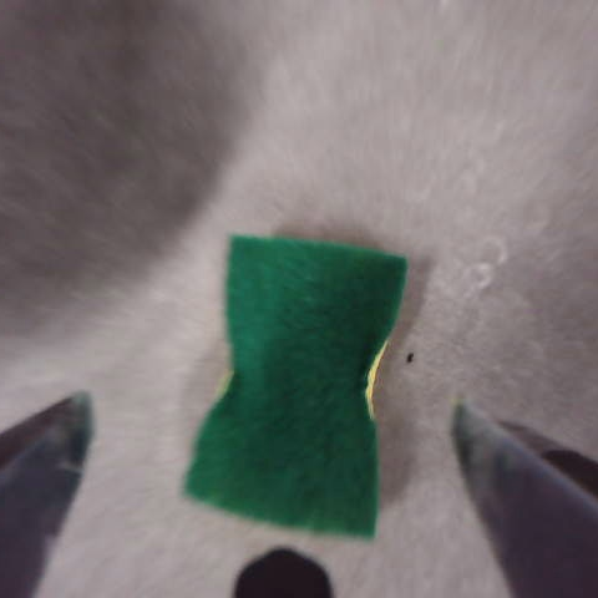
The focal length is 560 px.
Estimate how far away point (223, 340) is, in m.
0.240
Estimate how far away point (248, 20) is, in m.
0.270
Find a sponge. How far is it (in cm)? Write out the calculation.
Position in the image: (302, 388)
Opposite edges: (277, 523), (323, 242)
Size in pixels = √((323 − 277)² + (523 − 242)²) = 285 px
Actual size ≈ 10.1 cm
Depth = focal length × actual size ÷ size in pixels = 560 × 10.1 ÷ 285 = 19.8 cm
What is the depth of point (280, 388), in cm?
20.1
